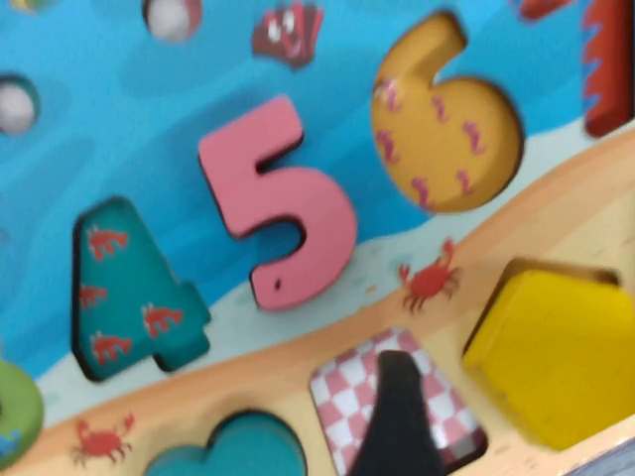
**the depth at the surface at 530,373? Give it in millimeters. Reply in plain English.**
The camera is separated from the surface at 530,373 by 121 mm.

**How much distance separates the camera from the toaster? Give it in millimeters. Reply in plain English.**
I can't answer that: there isn't a toaster in the photo.

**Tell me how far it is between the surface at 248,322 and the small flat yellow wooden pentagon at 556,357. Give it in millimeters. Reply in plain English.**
The 3D distance between the surface at 248,322 and the small flat yellow wooden pentagon at 556,357 comes to 63 mm.

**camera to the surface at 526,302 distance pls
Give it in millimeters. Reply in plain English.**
The estimated depth of the surface at 526,302 from the camera is 121 mm.

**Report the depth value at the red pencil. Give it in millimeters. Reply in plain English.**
I don't see a red pencil.

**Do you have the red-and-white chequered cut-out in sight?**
yes

